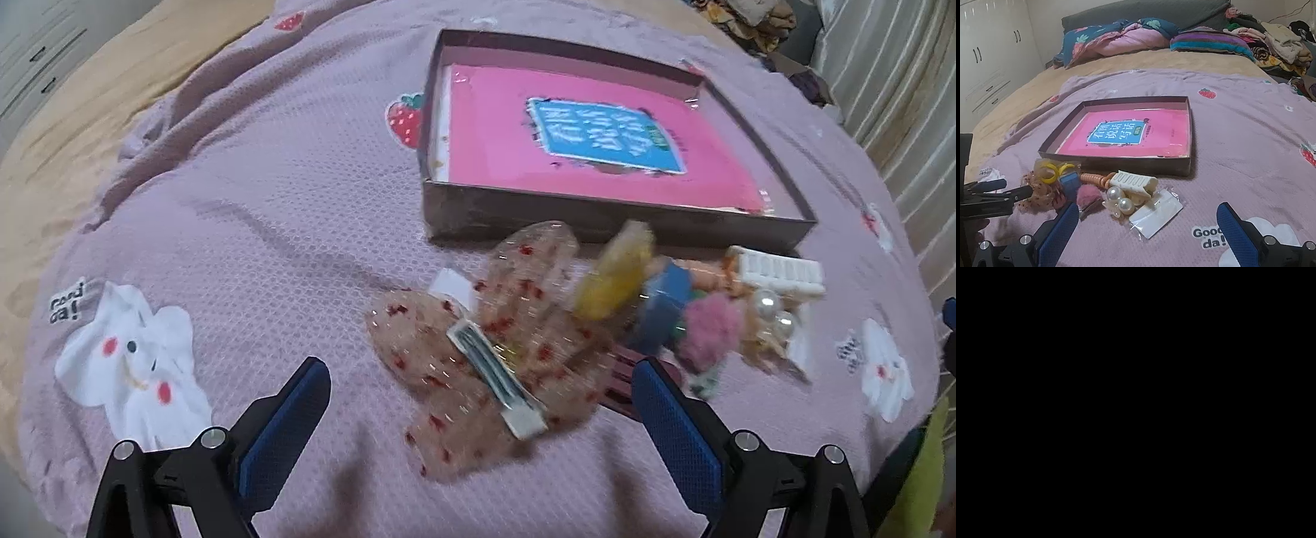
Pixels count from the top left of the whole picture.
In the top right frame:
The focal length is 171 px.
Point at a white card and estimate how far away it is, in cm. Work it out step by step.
Position in the image: (1158, 216)
Edge pixels: (1146, 203), (1165, 225)
Size in pixels = sqrt((1165 - 1146)^2 + (225 - 203)^2) = 29 px
True size: about 4.1 cm
Depth = focal length * true size / size in pixels = 171 * 4.1 / 29 = 24.2 cm
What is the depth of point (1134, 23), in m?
1.123
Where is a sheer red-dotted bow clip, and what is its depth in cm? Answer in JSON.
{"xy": [1038, 196], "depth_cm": 23.9}
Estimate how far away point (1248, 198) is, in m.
0.222
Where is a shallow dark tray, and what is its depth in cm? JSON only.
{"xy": [1121, 163], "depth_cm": 27.6}
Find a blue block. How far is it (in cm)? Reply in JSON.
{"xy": [1070, 185], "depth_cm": 25.2}
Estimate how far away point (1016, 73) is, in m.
1.764
